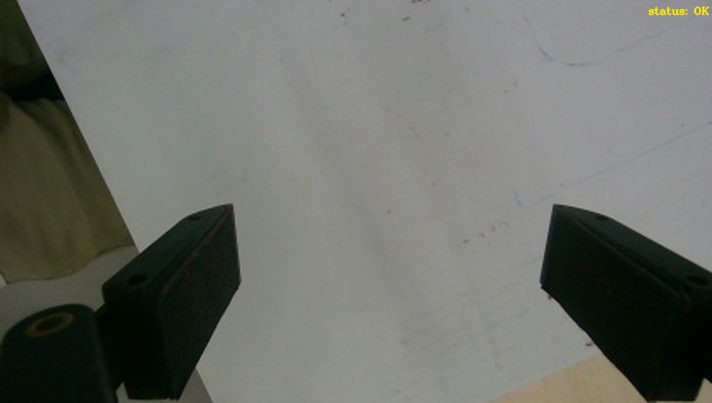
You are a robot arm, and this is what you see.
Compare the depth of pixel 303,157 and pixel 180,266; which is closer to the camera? Pixel 180,266.
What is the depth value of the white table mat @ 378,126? 24.5 centimetres.
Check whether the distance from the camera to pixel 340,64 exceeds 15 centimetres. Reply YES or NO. YES.
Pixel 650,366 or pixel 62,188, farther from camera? Pixel 62,188.
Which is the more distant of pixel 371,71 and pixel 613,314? Pixel 371,71.
